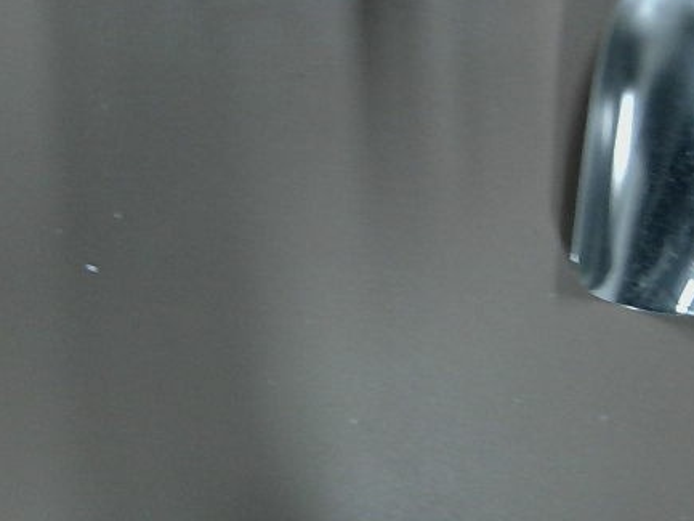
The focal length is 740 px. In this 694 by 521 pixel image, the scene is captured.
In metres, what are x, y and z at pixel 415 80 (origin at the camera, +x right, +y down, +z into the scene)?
(0.027, -0.071, 0.290)

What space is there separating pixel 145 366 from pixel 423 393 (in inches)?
4.43

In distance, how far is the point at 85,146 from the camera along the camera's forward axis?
29.0 centimetres

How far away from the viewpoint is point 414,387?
0.998 ft

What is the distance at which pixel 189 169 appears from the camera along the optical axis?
0.959 ft

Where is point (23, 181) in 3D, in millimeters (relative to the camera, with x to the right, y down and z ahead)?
(-127, -31, 291)

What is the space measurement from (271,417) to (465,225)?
110 millimetres

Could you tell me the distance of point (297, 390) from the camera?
303 millimetres

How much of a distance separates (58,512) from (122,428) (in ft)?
0.140

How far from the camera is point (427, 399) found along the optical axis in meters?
0.305

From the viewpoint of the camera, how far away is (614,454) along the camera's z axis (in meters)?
0.309

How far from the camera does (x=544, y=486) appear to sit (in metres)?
0.310

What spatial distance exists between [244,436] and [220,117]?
0.421 feet

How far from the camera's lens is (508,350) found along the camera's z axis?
30.3 cm

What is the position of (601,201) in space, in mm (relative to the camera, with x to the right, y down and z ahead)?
(98, -23, 282)

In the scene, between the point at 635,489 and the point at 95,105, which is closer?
the point at 95,105

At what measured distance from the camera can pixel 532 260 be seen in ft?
0.981

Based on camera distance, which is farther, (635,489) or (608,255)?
(635,489)

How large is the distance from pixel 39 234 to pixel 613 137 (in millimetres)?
225

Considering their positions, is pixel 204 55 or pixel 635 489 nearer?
pixel 204 55

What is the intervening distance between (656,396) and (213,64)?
0.734 feet
